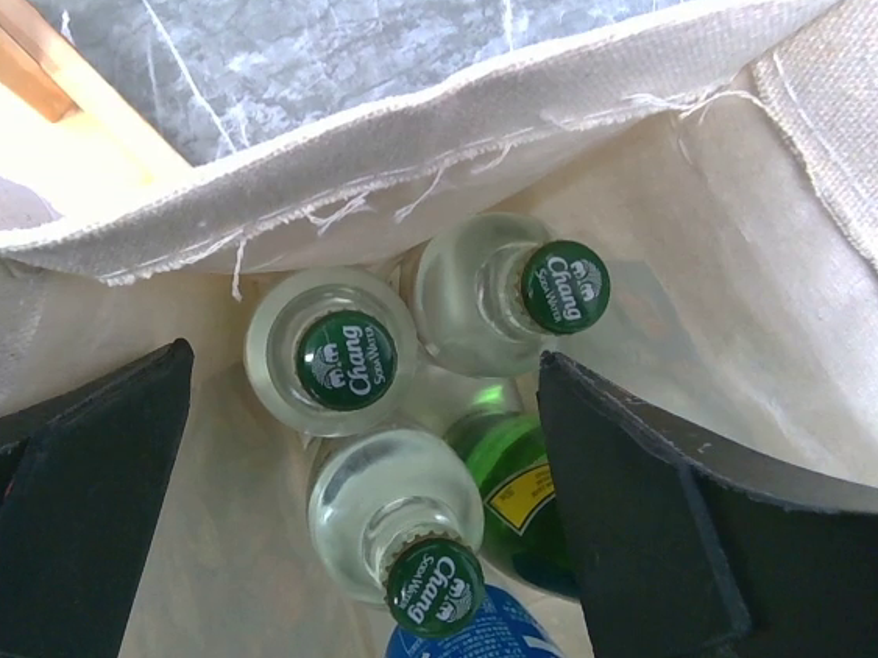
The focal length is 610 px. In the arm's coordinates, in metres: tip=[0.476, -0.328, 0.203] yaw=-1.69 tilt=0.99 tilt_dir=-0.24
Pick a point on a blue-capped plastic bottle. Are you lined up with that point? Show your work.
Blue-capped plastic bottle: at (504, 632)
Spot straight below the gripper: (355, 360)
Offset right in the image ~ 0.057 m
Offset up in the image ~ -0.090 m
Image right, in the arm's axes = (cos(yaw), sin(yaw)) = (cos(-1.69), sin(-1.69)) = (-0.119, -0.993)
Image up, in the arm's axes = (-sin(yaw), cos(yaw)) = (0.993, -0.119)
Move = offset right * image right + offset up * image up = 0.057 * (-0.119, -0.993) + (-0.090) * (0.993, -0.119) = (-0.096, -0.046) m
Target = tip + move = (0.476, -0.328) + (-0.096, -0.046) = (0.380, -0.374) m
Length of the move = sqrt((-0.096)**2 + (-0.046)**2) = 0.106 m
Lined up (within 0.02 m)? 0.106 >= 0.02, so no
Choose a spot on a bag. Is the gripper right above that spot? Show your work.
Bag: at (702, 137)
Spot straight below the gripper: (355, 360)
Offset right in the image ~ 0.071 m
Offset up in the image ~ 0.051 m
Image right, in the arm's axes = (cos(yaw), sin(yaw)) = (cos(-1.69), sin(-1.69)) = (-0.119, -0.993)
Image up, in the arm's axes = (-sin(yaw), cos(yaw)) = (0.993, -0.119)
Move = offset right * image right + offset up * image up = 0.071 * (-0.119, -0.993) + 0.051 * (0.993, -0.119) = (0.042, -0.077) m
Target = tip + move = (0.476, -0.328) + (0.042, -0.077) = (0.518, -0.405) m
Length of the move = sqrt(0.042**2 + (-0.077)**2) = 0.088 m
Lined up (within 0.02 m)? 0.088 >= 0.02, so no
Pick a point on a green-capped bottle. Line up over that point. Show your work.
Green-capped bottle: at (490, 292)
Spot straight below the gripper: (355, 360)
Offset right in the image ~ 0.045 m
Offset up in the image ~ 0.021 m
Image right, in the arm's axes = (cos(yaw), sin(yaw)) = (cos(-1.69), sin(-1.69)) = (-0.119, -0.993)
Image up, in the arm's axes = (-sin(yaw), cos(yaw)) = (0.993, -0.119)
Move = offset right * image right + offset up * image up = 0.045 * (-0.119, -0.993) + 0.021 * (0.993, -0.119) = (0.015, -0.047) m
Target = tip + move = (0.476, -0.328) + (0.015, -0.047) = (0.491, -0.375) m
Length of the move = sqrt(0.015**2 + (-0.047)**2) = 0.049 m
Lined up already (within 0.02 m)? 0.049 >= 0.02, so no
